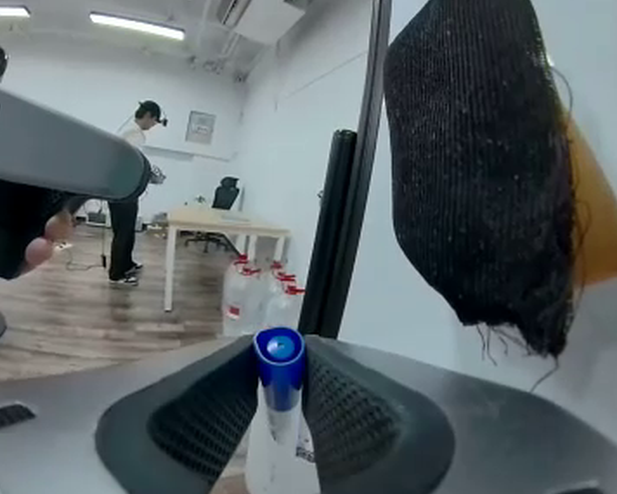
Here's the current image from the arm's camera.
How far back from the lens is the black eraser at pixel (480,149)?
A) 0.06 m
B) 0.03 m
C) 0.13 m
A
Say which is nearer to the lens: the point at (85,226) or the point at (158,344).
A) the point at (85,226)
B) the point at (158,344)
B
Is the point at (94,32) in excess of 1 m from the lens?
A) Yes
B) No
A
